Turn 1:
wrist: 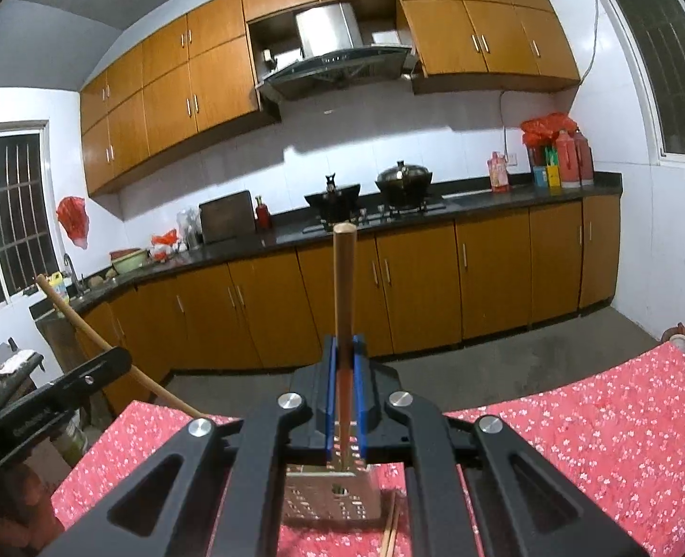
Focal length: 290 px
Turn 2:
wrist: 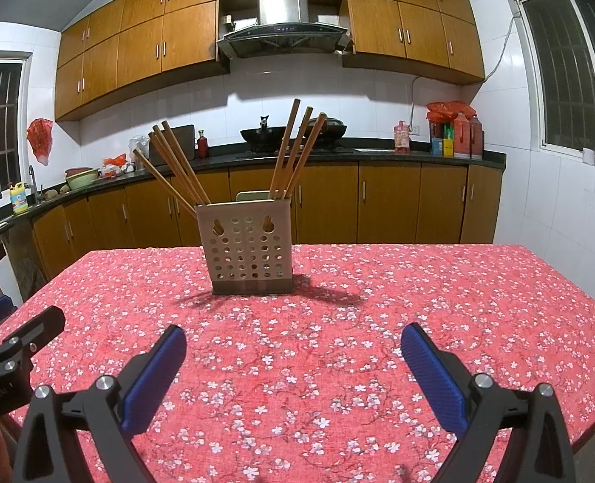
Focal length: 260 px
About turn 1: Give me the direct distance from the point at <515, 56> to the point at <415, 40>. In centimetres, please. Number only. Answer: 60.8
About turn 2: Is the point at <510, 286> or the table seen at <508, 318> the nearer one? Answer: table seen at <508, 318>
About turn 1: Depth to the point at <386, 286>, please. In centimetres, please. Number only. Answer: 138.4
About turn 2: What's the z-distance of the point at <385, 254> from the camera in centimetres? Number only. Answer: 50.2
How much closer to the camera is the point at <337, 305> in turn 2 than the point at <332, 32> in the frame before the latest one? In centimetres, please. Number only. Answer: 84.9
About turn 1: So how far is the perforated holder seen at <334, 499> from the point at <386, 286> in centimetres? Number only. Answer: 119.8
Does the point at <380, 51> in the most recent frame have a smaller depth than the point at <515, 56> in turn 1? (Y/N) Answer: N
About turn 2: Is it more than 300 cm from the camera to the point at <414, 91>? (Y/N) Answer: N
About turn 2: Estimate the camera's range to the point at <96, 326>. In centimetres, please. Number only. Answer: 29.4
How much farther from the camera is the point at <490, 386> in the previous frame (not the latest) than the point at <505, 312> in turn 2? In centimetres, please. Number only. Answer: 87.1
